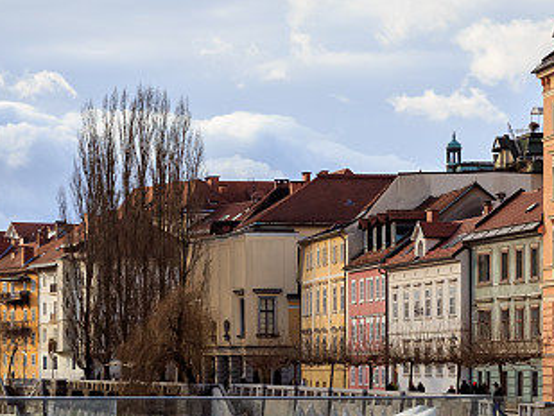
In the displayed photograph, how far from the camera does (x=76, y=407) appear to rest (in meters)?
46.7

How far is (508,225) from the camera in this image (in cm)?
7658

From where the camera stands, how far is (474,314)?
7830 centimetres

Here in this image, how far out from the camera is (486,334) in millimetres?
75141

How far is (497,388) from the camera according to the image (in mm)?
72856

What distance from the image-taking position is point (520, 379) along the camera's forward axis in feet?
239

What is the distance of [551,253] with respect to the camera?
7132 centimetres

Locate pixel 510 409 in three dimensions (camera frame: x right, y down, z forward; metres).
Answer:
(6.96, 6.02, 53.52)

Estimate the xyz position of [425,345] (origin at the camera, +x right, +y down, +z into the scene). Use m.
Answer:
(6.35, 5.85, 76.66)

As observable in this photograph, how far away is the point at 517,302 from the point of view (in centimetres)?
7462

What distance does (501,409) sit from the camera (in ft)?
169
